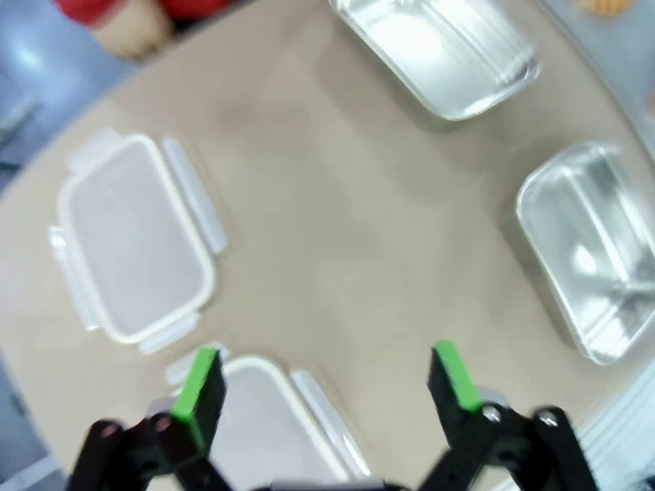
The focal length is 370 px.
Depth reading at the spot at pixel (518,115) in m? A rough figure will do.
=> Around 0.32m.
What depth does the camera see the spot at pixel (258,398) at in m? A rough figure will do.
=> 0.31m or so.
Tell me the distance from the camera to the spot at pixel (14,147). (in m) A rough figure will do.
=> I'd say 1.25m.
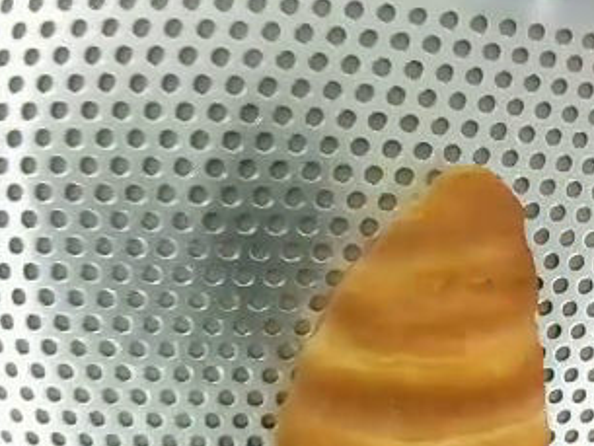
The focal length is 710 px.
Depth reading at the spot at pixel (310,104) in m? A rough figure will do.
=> Around 0.18m.
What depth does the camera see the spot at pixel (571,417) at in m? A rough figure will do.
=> 0.20m or so.
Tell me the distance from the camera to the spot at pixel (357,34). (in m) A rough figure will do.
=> I'd say 0.18m.
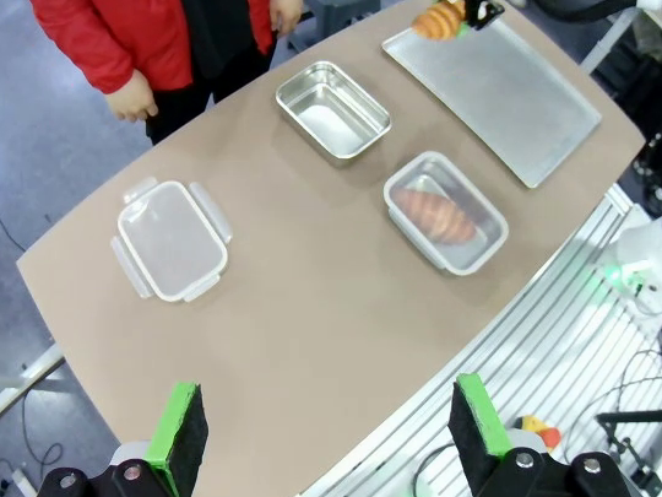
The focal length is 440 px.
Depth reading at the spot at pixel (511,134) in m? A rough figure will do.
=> Around 0.79m.
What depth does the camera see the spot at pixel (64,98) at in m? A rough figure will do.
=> 1.74m or so.
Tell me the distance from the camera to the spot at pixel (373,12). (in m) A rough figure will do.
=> I'd say 1.60m.
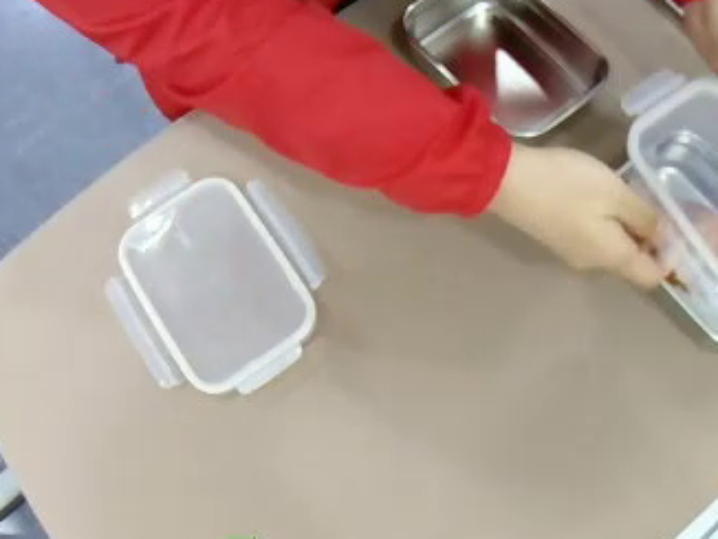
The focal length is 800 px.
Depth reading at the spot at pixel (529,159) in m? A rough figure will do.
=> Around 0.58m.
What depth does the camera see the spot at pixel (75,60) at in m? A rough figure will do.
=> 1.89m or so.
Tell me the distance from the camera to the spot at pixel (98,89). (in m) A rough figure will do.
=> I'd say 1.85m.
